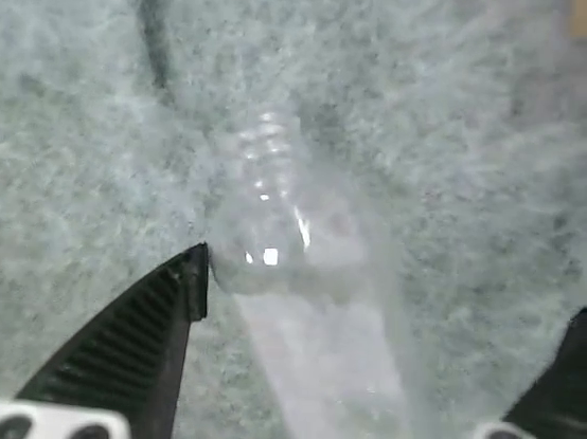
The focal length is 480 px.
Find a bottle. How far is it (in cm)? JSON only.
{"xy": [301, 253], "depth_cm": 14.2}
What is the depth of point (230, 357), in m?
0.16
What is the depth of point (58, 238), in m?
0.15
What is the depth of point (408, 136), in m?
0.12
